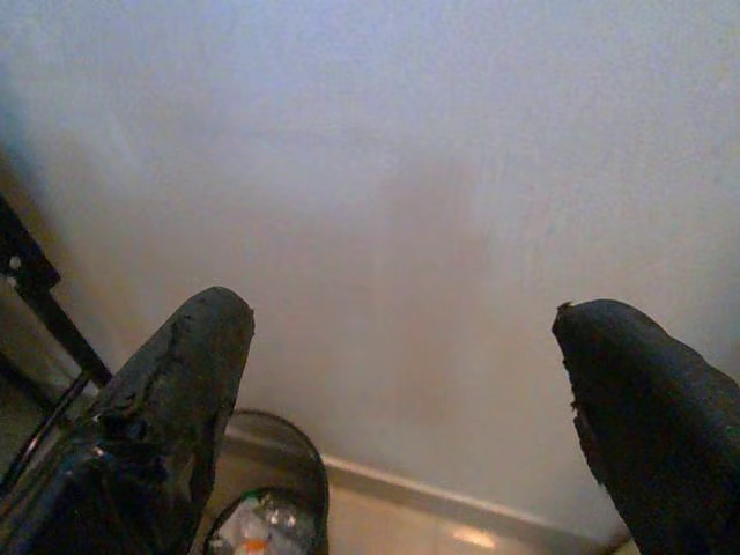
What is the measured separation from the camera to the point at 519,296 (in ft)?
1.31

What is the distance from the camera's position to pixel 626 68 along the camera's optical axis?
25.7 cm

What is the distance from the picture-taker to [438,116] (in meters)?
0.31

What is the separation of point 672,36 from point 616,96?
0.122 feet

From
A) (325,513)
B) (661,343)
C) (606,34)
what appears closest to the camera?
(661,343)

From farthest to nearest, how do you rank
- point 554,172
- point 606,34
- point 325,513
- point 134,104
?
point 325,513
point 134,104
point 554,172
point 606,34

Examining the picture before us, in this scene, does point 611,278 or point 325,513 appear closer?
point 611,278

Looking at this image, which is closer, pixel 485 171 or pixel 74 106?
pixel 485 171

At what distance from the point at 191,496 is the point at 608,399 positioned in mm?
70

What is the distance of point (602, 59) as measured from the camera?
0.26 m

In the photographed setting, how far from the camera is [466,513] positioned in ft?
2.45

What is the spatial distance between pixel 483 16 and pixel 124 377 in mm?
270

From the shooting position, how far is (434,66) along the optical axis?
11.36 inches

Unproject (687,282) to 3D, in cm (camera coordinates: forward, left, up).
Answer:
(33.9, -23.3, -0.5)

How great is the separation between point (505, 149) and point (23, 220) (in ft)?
1.87

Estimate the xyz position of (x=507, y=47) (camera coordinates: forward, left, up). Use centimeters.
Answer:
(26.8, -8.1, 13.1)

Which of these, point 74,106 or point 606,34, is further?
point 74,106

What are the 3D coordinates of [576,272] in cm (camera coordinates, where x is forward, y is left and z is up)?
(36.5, -16.4, 0.3)

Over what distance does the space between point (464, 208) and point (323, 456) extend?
571mm

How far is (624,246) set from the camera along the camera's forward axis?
33.5cm

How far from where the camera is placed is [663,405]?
69 mm

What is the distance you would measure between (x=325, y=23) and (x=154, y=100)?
6.66 inches

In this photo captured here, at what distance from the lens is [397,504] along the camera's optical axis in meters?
0.78
